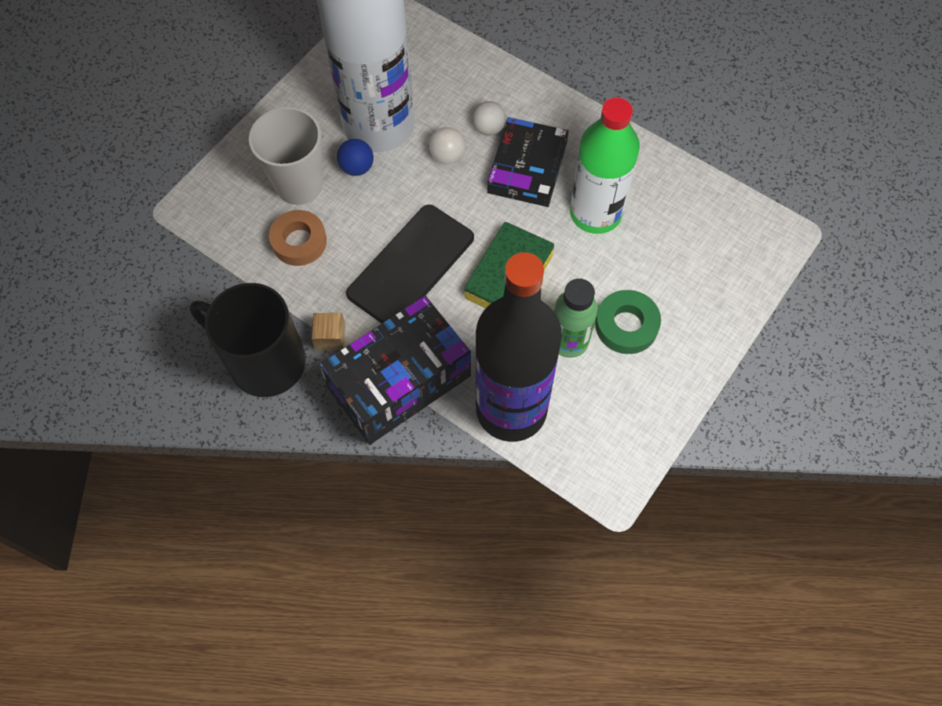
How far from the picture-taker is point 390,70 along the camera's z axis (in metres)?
1.040

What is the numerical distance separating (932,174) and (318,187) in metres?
0.721

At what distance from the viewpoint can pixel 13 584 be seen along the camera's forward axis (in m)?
1.613

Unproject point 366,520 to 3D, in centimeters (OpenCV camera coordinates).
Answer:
(-17.9, 28.6, 165.5)

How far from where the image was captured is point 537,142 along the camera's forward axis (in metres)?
1.132

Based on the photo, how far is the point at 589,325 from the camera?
986mm

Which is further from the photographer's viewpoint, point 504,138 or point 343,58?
point 504,138

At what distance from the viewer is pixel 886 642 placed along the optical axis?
1569mm

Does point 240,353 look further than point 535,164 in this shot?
No

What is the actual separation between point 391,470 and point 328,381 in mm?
721

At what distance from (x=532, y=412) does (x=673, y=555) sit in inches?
31.23

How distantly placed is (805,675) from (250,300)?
1.098 m

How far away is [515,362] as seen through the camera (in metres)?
0.833

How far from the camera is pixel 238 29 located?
1.238 metres

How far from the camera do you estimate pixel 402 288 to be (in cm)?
107.5

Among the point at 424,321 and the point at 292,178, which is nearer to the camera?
the point at 424,321

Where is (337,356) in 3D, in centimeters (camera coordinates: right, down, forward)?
(-13.4, 0.4, 97.8)
